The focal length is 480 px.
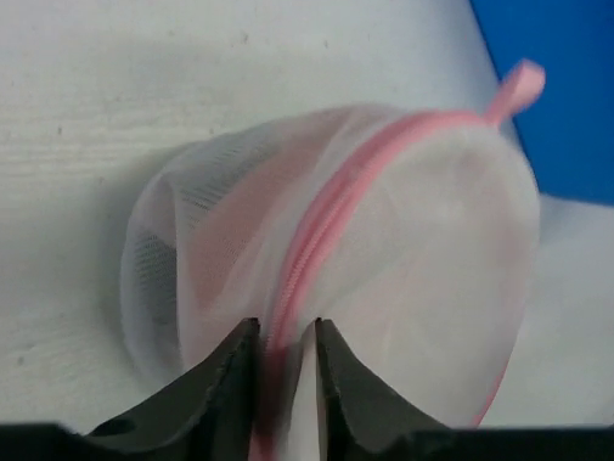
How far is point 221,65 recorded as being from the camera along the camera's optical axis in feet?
0.867

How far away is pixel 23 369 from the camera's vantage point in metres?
0.215

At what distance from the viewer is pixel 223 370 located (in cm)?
9.9

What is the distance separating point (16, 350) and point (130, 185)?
0.300ft

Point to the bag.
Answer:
(336, 264)

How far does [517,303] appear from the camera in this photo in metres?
0.213

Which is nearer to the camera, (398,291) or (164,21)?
(398,291)

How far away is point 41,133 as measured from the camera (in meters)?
0.216

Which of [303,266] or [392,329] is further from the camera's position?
[392,329]

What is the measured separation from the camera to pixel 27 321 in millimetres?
216

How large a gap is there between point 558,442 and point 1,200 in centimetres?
23.3

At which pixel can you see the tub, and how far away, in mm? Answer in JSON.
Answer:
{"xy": [579, 69], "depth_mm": 342}

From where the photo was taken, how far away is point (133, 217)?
238mm

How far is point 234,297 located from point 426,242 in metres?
0.076

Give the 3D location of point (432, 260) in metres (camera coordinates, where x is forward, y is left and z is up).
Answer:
(0.185, -0.049, -0.012)

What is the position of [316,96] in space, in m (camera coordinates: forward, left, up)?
(0.302, -0.006, 0.085)

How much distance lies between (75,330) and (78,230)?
0.157 feet

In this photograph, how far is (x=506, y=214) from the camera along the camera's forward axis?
195 millimetres
